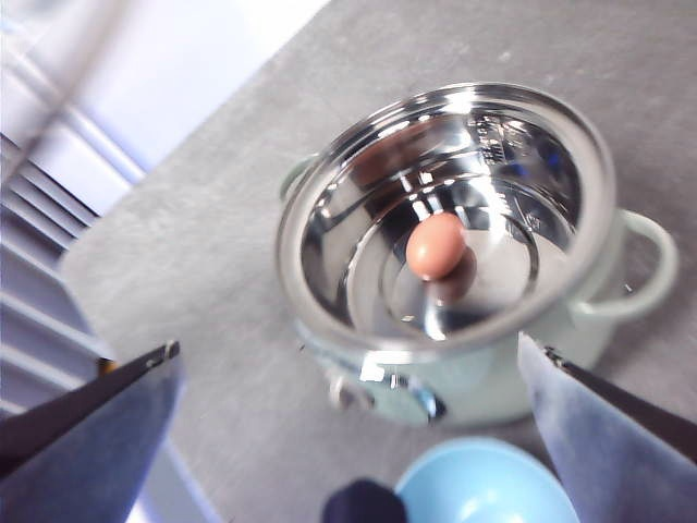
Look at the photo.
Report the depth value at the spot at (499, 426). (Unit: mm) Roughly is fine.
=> Approximately 366mm.
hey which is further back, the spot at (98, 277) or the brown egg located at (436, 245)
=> The spot at (98, 277), it's more distant.
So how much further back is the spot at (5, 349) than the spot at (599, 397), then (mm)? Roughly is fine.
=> The spot at (5, 349) is farther by 1270mm.
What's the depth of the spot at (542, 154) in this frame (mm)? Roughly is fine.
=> 357mm or so.
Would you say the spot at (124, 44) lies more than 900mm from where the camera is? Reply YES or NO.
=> YES
